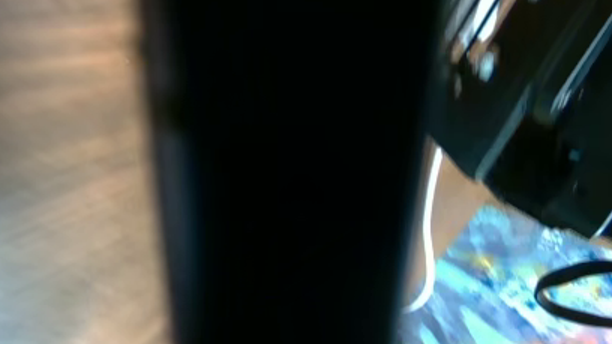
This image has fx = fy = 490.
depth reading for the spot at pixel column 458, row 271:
98.4 centimetres
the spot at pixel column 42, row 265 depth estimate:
16.1 centimetres
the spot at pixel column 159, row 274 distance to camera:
21.4 centimetres
